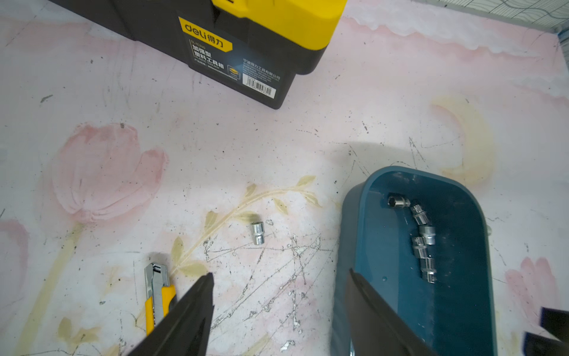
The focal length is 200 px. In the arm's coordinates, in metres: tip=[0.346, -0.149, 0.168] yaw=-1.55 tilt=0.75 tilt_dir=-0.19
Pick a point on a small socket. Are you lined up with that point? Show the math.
Small socket: pixel (257, 233)
Going straight down, the gripper lands at: (256, 253)
Gap right in the image ≈ -0.002 m
Gap up in the image ≈ 0.021 m
Image right, in the arm's axes = (cos(yaw), sin(yaw)) = (cos(-1.55), sin(-1.55)) = (0.021, -1.000)
Image up, in the arm's axes = (-sin(yaw), cos(yaw)) = (1.000, 0.021)
Move = gap right × image right + gap up × image up = -0.002 × (0.021, -1.000) + 0.021 × (1.000, 0.021) = (0.021, 0.002) m
Target = tip + move = (0.346, -0.149) + (0.021, 0.002) = (0.367, -0.147) m
Length of the move = √(0.021² + 0.002²) = 0.021 m
Lined up (within 0.02 m)? 0.021 ≥ 0.02, so no
